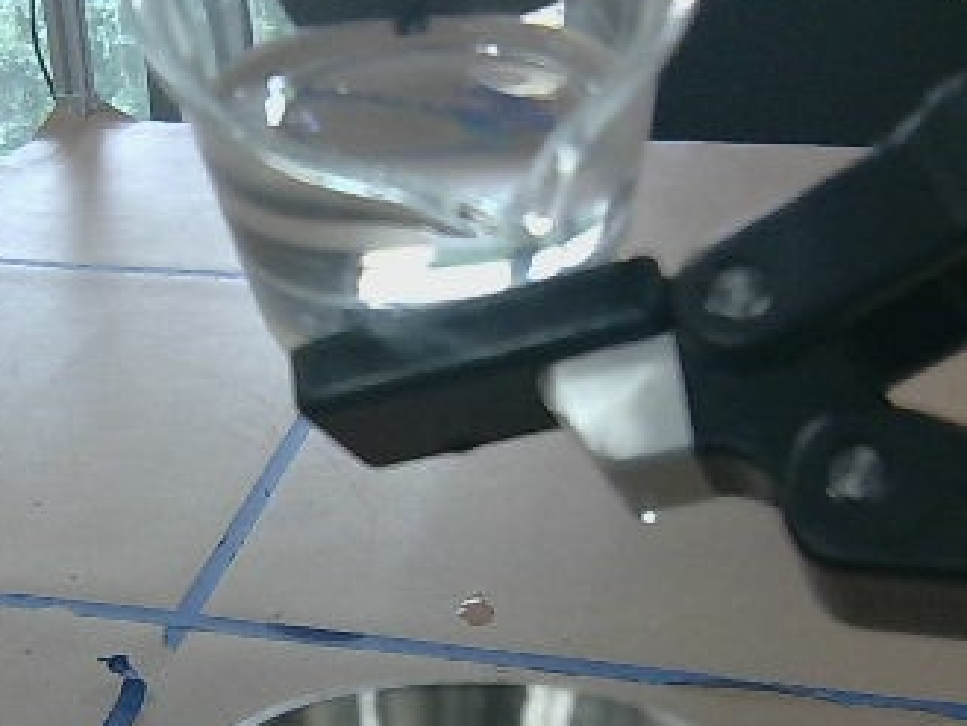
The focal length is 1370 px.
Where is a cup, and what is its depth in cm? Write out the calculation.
Location: (410, 42)
Opposite edges: (163, 80), (653, 80)
Span in pixels = 653 - 163 = 490 px
Actual span ≈ 5.2 cm
Distance from the camera = focal length × actual span / span in pixels = 1370 × 5.2 / 490 = 14.5 cm
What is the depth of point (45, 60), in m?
1.267
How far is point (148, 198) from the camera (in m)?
1.077
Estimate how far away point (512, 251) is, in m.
0.141
